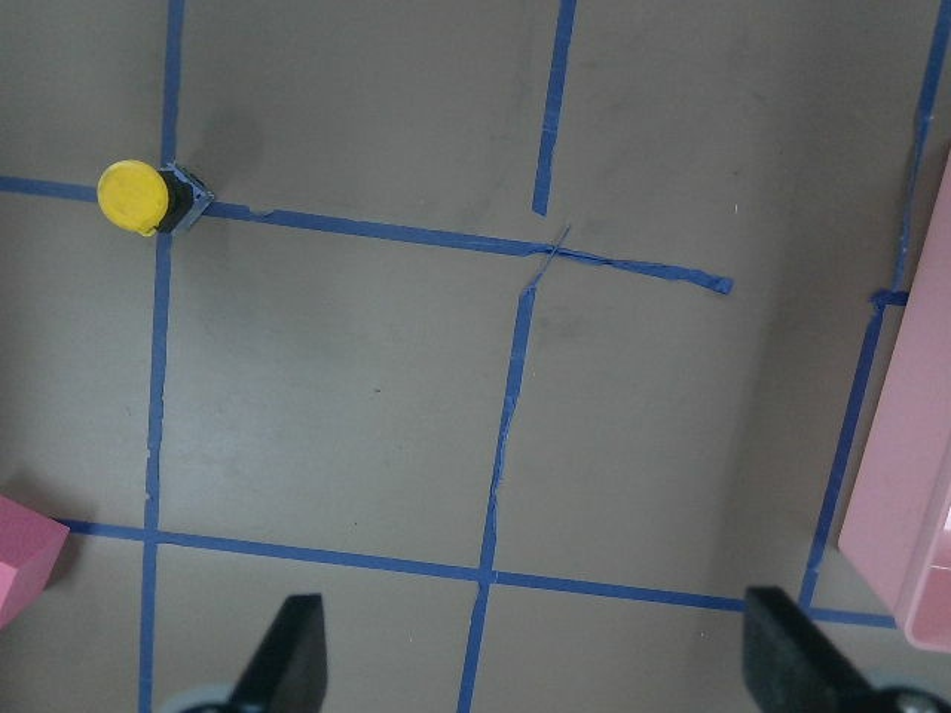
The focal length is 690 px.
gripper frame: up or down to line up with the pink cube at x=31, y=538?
Go down.
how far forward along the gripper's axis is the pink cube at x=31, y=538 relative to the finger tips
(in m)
I'd say 0.295m.
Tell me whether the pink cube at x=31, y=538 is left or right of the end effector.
For the pink cube at x=31, y=538, it's left.
